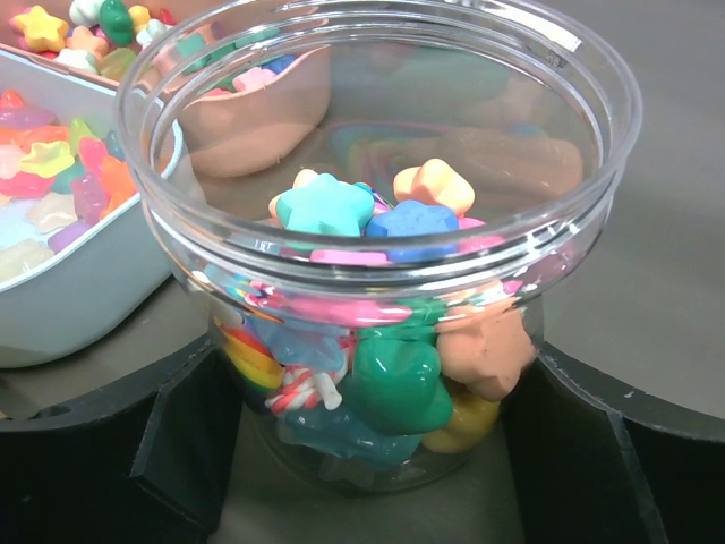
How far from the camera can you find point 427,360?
0.08 metres

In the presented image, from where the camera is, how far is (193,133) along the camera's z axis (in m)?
0.19

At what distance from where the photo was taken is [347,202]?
109 mm

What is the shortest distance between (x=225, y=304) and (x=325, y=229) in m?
0.03

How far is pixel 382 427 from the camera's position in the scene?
86 mm

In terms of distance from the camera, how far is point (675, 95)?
0.23m

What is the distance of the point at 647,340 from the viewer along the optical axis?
0.14 metres

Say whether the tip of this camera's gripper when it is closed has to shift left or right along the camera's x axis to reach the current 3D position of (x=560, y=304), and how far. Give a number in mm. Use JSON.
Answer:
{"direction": "right", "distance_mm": 65}

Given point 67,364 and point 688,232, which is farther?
point 688,232

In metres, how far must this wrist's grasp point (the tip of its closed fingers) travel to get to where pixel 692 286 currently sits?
0.12

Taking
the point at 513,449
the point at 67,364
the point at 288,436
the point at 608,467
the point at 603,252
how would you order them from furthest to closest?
1. the point at 603,252
2. the point at 67,364
3. the point at 513,449
4. the point at 288,436
5. the point at 608,467

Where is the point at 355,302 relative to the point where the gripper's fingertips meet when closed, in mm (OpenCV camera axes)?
(-3, -14, -73)

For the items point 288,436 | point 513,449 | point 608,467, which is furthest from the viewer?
point 513,449

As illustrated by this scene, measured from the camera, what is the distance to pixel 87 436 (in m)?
0.06

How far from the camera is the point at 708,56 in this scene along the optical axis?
0.25 m

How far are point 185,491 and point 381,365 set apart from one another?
0.172 ft

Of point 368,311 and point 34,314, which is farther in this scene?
point 34,314

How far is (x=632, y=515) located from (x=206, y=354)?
0.304ft

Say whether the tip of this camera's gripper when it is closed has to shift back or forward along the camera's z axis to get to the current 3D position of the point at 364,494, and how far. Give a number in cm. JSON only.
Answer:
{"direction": "back", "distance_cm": 3.5}

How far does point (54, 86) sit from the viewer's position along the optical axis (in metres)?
0.20

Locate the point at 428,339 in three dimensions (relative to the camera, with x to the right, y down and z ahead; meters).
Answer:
(0.012, 0.013, 0.085)

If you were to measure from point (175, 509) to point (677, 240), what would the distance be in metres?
0.19

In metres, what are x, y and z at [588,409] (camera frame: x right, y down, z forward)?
(0.040, 0.025, 0.079)

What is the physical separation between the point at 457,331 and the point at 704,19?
1.046 feet

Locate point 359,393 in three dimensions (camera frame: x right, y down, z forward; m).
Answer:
(-0.002, 0.023, 0.084)

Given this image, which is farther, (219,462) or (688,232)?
(688,232)

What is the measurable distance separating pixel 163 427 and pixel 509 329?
0.231 feet
